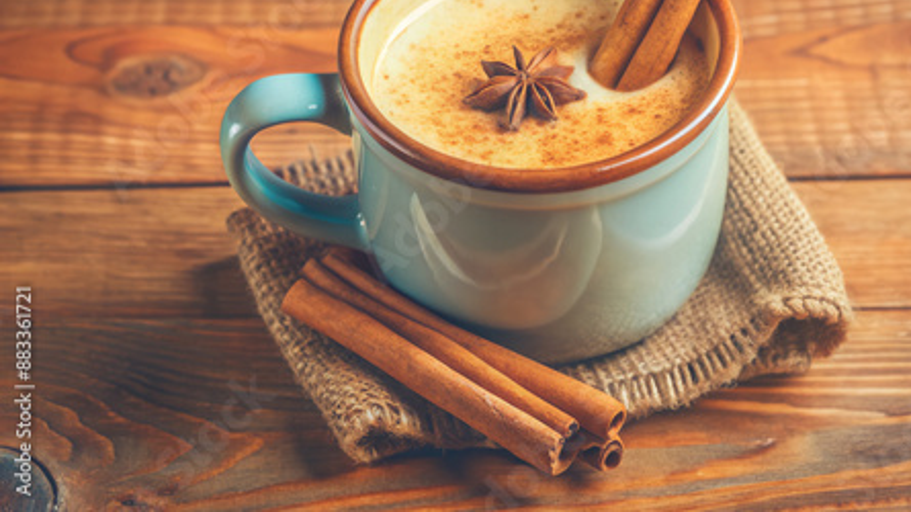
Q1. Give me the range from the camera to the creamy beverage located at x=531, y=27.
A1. 43.3cm

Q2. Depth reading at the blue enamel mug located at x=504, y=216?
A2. 38.0cm

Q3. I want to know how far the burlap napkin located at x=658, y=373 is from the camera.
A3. 41.9cm

